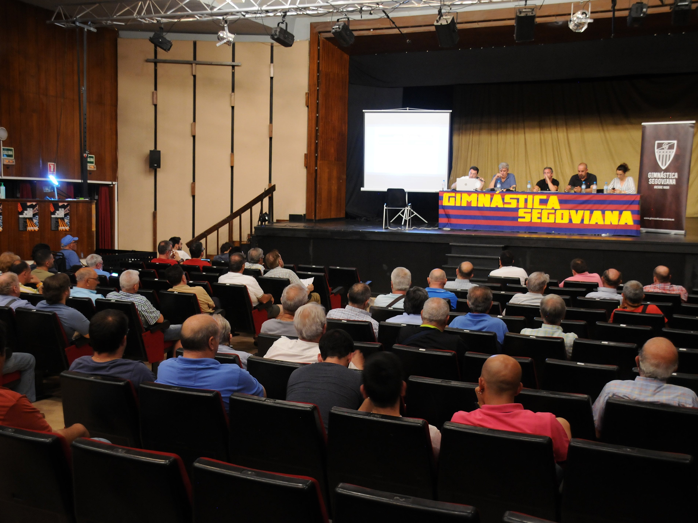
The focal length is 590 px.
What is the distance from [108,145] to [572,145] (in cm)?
987

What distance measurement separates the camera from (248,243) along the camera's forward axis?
11066 millimetres

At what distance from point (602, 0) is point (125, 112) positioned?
908 centimetres

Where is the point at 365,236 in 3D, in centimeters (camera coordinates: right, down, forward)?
(26, -39, 907)

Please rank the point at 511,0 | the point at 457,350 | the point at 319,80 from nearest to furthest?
the point at 457,350 < the point at 511,0 < the point at 319,80

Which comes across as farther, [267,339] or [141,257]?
[141,257]

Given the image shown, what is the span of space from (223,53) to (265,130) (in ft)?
5.79

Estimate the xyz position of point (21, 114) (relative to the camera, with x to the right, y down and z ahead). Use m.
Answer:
(-5.74, -2.59, 10.16)

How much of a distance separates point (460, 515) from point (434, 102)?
490 inches

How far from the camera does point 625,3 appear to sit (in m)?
9.32

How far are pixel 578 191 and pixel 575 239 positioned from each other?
116cm

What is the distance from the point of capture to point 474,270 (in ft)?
28.6

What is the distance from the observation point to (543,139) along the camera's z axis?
1318cm

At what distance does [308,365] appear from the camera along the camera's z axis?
259 centimetres

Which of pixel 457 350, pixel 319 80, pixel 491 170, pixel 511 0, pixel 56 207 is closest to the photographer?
pixel 457 350

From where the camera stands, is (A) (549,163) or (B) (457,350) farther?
(A) (549,163)

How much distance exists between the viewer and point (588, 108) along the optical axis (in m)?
12.8

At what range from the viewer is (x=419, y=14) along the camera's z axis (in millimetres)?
10392

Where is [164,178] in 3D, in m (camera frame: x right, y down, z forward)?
(-3.85, -1.73, 12.16)

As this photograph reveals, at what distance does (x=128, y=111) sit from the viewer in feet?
39.5

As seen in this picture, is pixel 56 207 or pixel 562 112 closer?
pixel 56 207

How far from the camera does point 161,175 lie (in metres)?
12.2

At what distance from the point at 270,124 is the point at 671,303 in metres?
8.60
